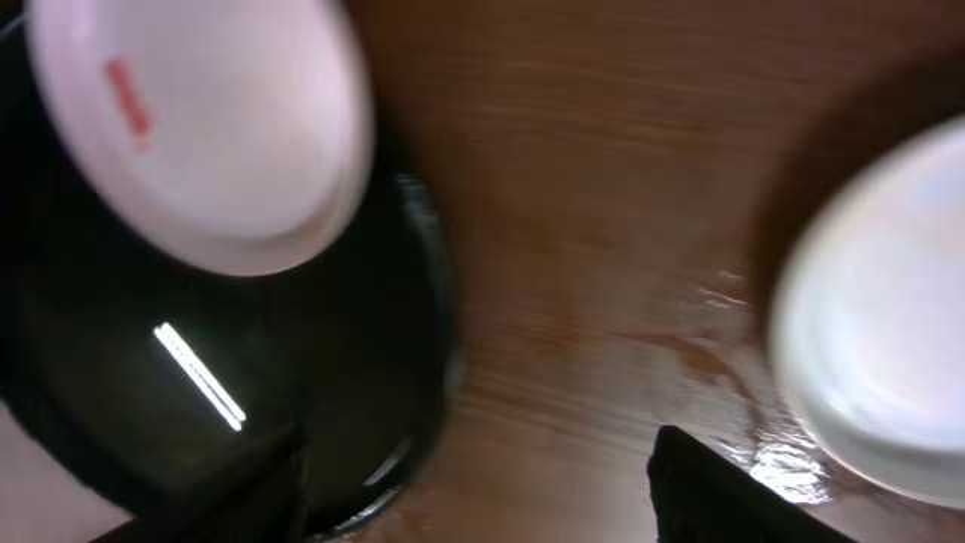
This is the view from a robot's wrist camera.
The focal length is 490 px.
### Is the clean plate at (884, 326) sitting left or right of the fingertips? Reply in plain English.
Right, that's it.

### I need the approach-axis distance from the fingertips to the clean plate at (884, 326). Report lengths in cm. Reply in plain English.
About 13.7 centimetres.

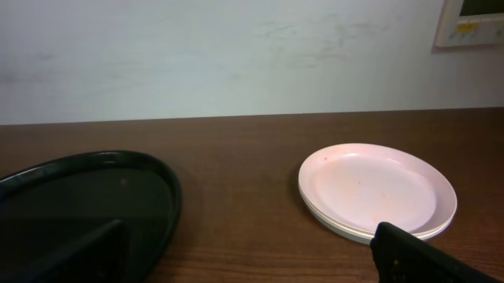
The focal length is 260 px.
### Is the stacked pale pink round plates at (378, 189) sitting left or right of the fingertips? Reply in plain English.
Right, that's it.

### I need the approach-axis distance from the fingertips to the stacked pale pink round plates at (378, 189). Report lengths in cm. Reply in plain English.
About 22.1 centimetres.

